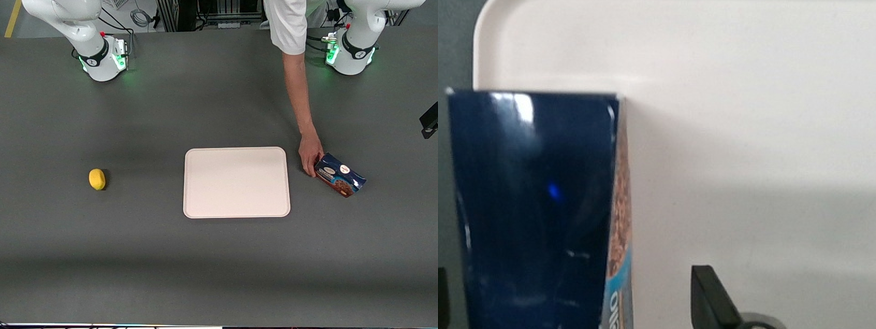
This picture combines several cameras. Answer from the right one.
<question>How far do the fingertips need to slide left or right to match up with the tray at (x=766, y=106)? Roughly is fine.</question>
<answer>Looks like 9 centimeters to the right.</answer>
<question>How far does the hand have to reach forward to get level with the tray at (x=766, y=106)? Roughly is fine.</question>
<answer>4 centimeters in the pointing direction.</answer>
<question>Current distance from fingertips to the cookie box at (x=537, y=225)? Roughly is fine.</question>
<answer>My estimate: 4 centimeters.</answer>
